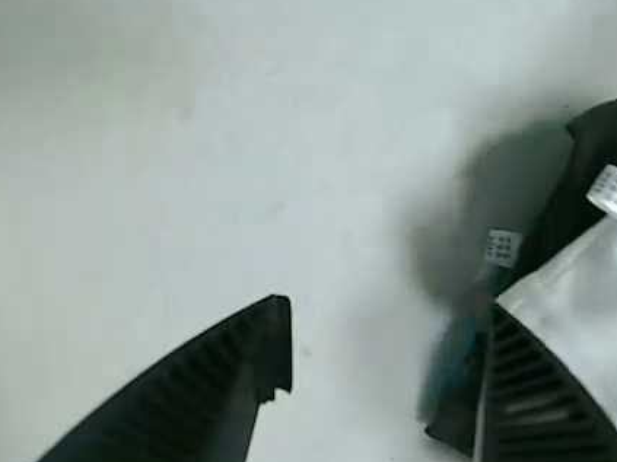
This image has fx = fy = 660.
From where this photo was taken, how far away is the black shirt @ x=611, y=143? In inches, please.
The black shirt @ x=611, y=143 sits about 9.5 in away.
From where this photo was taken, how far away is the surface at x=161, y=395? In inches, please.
The surface at x=161, y=395 sits about 4.0 in away.
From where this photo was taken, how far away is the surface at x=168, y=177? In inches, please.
The surface at x=168, y=177 sits about 9.3 in away.
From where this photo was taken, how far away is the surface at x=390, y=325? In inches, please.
The surface at x=390, y=325 sits about 10.1 in away.
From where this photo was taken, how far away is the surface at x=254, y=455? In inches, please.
The surface at x=254, y=455 sits about 9.6 in away.
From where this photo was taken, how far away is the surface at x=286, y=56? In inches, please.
The surface at x=286, y=56 sits about 9.7 in away.
